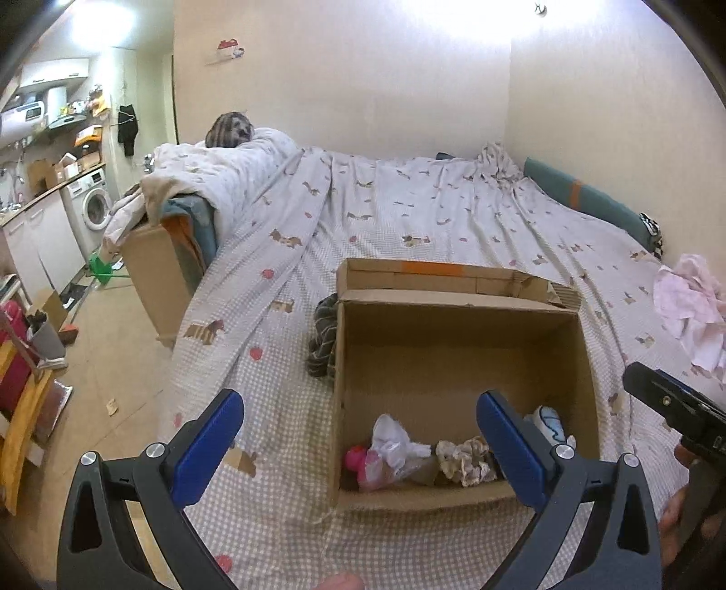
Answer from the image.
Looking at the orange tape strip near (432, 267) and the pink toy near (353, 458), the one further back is the orange tape strip.
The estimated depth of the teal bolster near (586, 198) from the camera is 35.4 inches.
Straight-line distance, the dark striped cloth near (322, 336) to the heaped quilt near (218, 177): 16.6 inches.
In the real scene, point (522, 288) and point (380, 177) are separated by 32.5 inches, point to point.
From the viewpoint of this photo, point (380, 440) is 9.7 inches away.
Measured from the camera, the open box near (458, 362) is 13.3 inches away.
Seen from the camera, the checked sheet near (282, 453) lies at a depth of 11.3 inches.
